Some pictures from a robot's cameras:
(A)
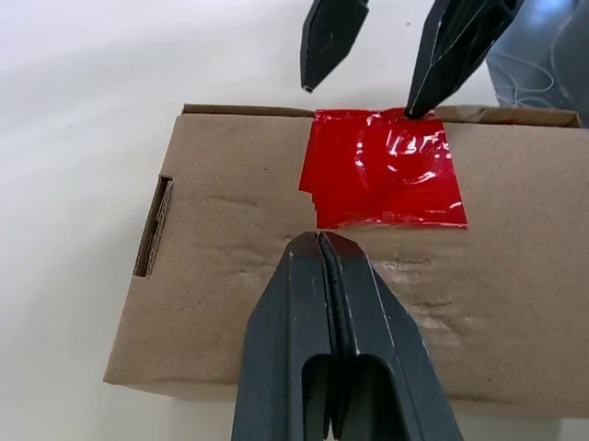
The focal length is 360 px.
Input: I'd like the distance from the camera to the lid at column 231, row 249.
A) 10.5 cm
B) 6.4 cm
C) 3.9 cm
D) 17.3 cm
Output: A
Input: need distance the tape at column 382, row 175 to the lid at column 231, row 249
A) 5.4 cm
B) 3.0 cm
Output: A
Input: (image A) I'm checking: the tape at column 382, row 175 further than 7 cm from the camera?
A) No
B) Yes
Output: B
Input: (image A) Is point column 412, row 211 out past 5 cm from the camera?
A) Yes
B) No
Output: A
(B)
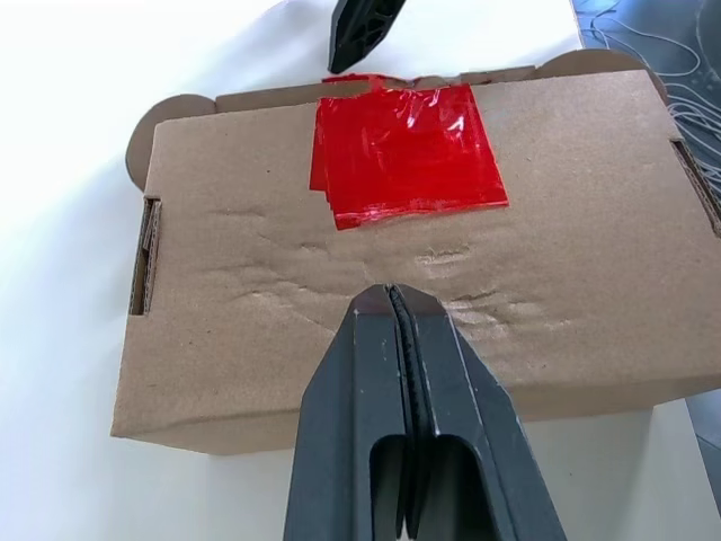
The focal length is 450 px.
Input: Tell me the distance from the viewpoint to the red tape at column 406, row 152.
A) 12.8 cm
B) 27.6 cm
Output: A
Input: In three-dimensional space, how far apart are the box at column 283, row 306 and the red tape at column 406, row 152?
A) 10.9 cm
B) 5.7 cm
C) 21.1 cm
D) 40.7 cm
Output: B
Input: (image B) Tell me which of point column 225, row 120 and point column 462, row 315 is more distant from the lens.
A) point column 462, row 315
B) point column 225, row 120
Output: B
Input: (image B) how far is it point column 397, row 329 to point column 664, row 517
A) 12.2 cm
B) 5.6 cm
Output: A
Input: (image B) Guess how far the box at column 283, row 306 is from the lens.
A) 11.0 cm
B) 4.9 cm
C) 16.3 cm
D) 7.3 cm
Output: A
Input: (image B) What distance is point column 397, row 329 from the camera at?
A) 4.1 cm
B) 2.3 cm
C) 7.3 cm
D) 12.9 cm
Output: C
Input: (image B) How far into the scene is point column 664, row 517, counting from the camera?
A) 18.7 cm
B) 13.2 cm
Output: B
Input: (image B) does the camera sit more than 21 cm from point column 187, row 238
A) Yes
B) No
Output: B
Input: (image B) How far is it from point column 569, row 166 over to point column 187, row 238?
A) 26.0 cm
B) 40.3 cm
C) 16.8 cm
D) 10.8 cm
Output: D
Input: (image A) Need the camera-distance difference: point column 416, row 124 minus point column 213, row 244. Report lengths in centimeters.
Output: 2.4 cm
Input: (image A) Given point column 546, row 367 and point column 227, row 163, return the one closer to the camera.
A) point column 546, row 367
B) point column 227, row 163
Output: A
